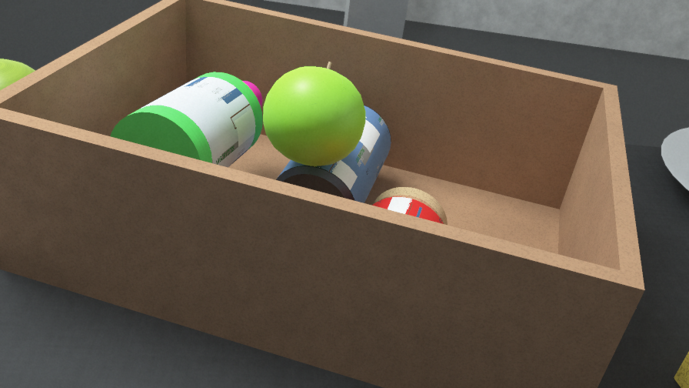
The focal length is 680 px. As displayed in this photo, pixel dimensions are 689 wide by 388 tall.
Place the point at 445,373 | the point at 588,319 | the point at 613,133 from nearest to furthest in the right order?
the point at 588,319 < the point at 445,373 < the point at 613,133

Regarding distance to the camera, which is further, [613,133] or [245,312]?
[613,133]

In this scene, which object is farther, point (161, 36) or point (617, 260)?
point (161, 36)

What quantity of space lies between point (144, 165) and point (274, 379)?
14.8 cm

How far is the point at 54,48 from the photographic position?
2536mm

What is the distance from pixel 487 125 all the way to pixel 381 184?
0.104 m

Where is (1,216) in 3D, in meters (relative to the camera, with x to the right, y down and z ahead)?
(-0.217, 0.014, 0.428)

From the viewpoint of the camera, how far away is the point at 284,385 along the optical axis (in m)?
0.404

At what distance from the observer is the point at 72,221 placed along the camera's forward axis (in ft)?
1.353

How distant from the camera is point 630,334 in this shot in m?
0.477

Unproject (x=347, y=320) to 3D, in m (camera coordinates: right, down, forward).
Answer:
(0.002, 0.073, 0.391)

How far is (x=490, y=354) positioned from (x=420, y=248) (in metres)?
0.077

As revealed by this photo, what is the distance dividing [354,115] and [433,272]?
136 millimetres

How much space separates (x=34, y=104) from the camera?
43.1cm

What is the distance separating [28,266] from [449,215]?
0.321 metres

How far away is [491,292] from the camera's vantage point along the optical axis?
0.352 metres

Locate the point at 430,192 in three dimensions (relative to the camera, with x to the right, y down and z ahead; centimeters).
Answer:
(7.5, -0.1, 59.3)

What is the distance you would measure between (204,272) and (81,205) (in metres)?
0.083

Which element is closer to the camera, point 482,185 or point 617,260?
point 617,260

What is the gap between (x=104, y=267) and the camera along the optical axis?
1.398 ft

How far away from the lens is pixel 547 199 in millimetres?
594

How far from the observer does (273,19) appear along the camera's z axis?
0.579 m

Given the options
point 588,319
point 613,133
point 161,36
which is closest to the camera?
point 588,319
